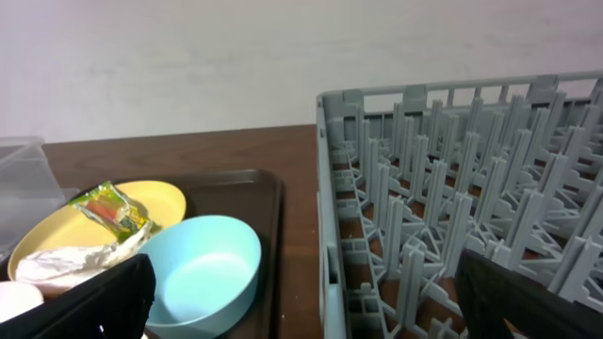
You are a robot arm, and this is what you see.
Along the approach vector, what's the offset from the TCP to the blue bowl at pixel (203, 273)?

approx. 15.6 centimetres

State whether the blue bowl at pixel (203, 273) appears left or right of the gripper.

left

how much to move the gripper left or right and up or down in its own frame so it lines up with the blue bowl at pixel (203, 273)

left: 9.4 centimetres; down: 14.7 centimetres

